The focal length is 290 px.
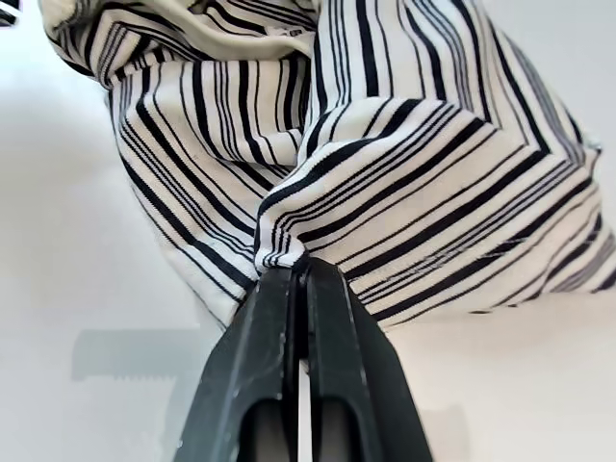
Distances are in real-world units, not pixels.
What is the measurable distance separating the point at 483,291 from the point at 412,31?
9.7 centimetres

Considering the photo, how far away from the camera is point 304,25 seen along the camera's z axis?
135 millimetres

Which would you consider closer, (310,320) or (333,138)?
(310,320)

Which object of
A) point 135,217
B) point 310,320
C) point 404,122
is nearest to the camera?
point 310,320

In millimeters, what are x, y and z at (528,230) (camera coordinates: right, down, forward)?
(72, -5, 96)

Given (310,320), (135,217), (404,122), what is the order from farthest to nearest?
1. (135,217)
2. (404,122)
3. (310,320)

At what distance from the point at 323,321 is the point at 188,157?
93 millimetres

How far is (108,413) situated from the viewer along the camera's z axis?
3.75 inches

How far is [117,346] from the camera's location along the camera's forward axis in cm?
10.2

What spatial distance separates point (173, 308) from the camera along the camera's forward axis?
0.353ft

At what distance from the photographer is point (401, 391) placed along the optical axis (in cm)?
5.7

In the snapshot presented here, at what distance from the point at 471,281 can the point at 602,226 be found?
47mm

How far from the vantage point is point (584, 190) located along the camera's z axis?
9.4 cm

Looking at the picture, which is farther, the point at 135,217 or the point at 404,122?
the point at 135,217

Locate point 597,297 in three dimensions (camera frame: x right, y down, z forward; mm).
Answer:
(118, 21, 117)

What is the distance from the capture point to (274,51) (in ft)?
0.419

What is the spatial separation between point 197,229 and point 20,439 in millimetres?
89

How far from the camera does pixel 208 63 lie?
0.127 metres

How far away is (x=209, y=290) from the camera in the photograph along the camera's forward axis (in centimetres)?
10.3

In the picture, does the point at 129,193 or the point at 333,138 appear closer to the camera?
the point at 333,138

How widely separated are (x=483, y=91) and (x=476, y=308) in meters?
0.077

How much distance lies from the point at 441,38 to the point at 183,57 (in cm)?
10.7

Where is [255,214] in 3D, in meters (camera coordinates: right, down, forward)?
(-0.020, -0.013, 0.112)
